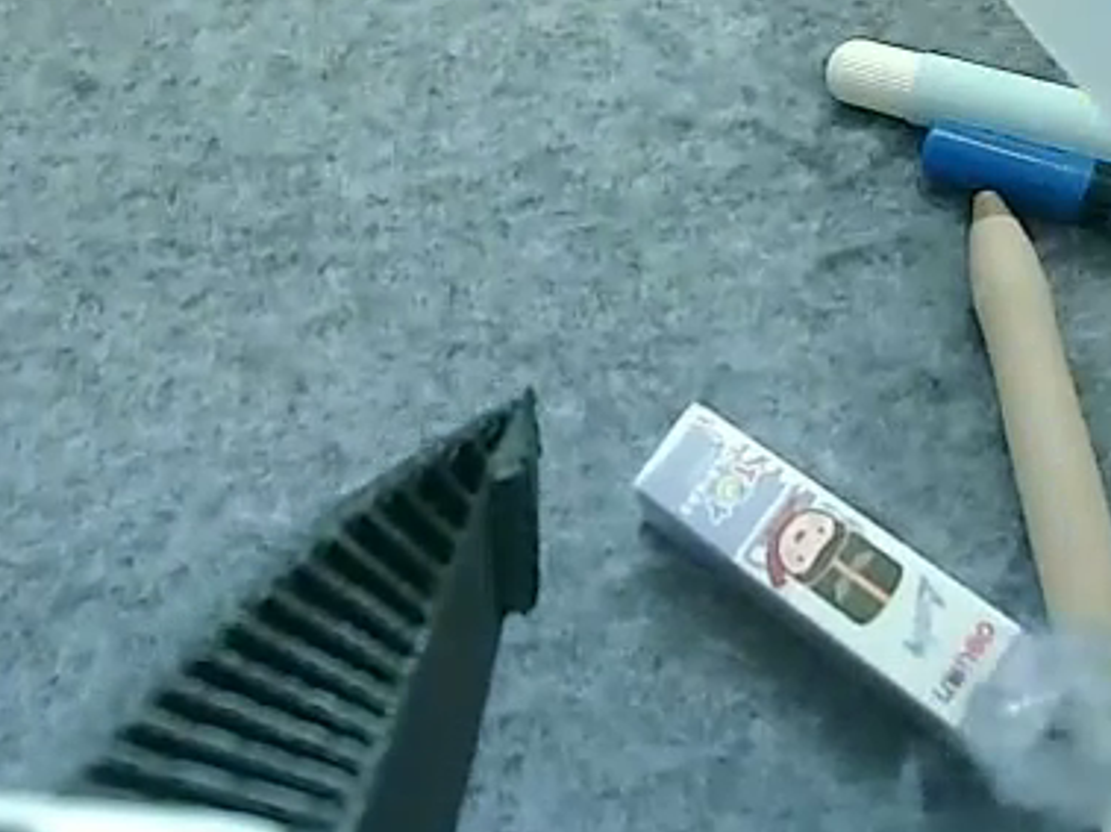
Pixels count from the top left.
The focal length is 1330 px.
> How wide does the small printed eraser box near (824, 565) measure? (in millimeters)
17 mm
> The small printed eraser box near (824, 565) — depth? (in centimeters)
17.4 cm
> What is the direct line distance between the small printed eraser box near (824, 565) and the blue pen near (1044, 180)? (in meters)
0.073 m
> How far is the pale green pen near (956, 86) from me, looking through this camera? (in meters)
0.217 m
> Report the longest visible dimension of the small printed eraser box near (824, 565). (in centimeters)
5.0 cm
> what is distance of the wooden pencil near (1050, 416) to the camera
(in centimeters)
18.8 cm
